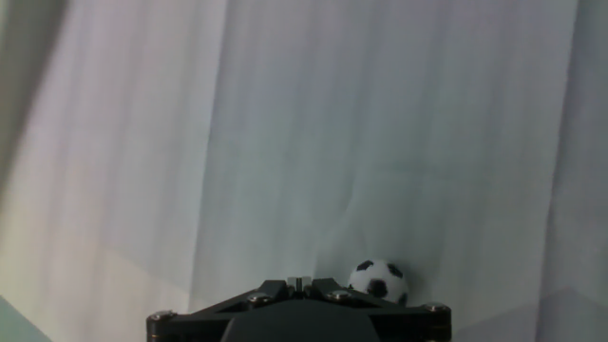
**Question:** Determine whether pixel (183, 312) is located at a distance greater than 20 cm from the camera.
**Answer:** yes

**Question:** Estimate the camera's range to pixel (63, 289). Round it.
**Answer:** 29 cm

**Question:** Is it more than 50 cm from the camera to pixel (34, 264)?
**Answer:** no

**Question:** How far does the camera sit from pixel (146, 80)? Round it.
**Answer:** 29 cm

